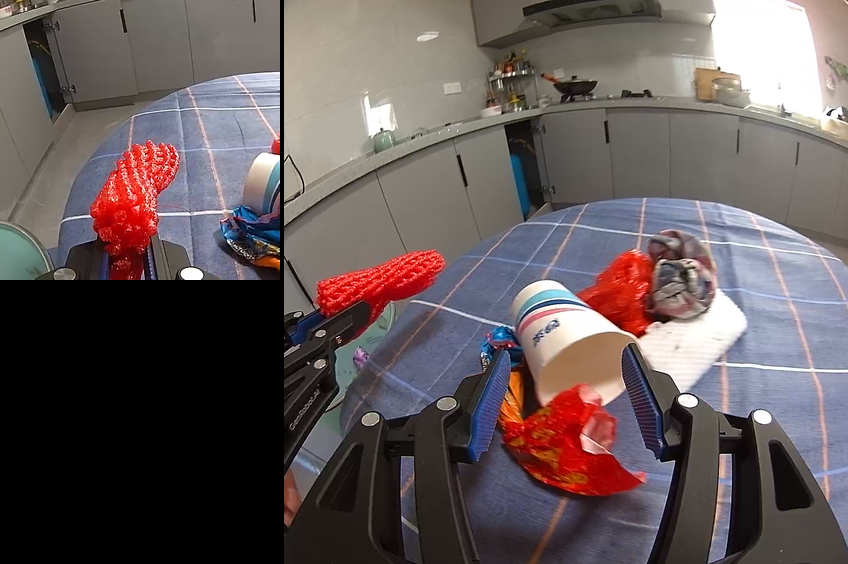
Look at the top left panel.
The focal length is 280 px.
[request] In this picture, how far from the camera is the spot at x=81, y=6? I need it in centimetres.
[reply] It's 154.6 centimetres away.
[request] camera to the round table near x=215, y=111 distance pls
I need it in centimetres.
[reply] Estimated at 37.6 centimetres.
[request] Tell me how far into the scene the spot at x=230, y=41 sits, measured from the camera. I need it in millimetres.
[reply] That's 1617 millimetres.
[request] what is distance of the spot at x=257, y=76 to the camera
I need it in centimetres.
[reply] The depth is 46.2 centimetres.
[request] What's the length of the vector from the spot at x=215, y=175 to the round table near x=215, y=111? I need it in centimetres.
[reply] I'd say 13.4 centimetres.
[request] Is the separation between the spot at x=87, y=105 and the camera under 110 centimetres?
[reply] No.
